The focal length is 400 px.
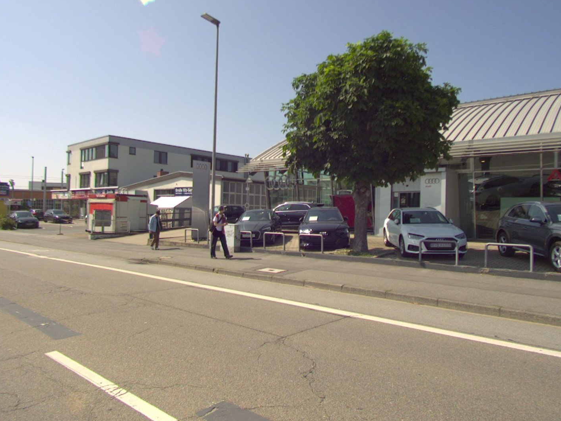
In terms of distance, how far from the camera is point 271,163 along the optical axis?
24.2m

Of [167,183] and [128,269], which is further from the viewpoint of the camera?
[167,183]

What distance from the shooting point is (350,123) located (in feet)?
36.8

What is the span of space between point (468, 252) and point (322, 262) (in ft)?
14.6

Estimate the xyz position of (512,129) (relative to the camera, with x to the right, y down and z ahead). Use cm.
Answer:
(973, -332, 1709)

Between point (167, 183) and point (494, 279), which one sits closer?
point (494, 279)

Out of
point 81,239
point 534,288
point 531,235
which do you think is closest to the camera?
point 534,288

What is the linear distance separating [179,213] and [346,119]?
19534 mm

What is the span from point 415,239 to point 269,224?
250 inches

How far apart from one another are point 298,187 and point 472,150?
34.5 ft

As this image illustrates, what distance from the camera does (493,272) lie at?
970 cm

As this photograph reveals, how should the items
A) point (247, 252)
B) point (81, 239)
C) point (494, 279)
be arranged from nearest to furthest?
1. point (494, 279)
2. point (247, 252)
3. point (81, 239)

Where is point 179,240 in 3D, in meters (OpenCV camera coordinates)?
(-5.01, 1.42, 19.35)

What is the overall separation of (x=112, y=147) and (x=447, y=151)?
50875 mm

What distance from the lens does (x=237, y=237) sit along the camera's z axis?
49.2 feet

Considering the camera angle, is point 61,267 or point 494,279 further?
point 61,267

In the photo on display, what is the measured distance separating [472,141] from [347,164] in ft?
27.2

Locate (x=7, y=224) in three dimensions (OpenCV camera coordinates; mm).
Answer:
(-23493, 1156, 33233)

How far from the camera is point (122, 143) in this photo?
51.1 meters

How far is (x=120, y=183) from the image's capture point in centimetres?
5095

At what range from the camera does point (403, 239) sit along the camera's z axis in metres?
12.3

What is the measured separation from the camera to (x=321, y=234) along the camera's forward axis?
13.1 m

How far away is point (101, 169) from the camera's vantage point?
50892 millimetres
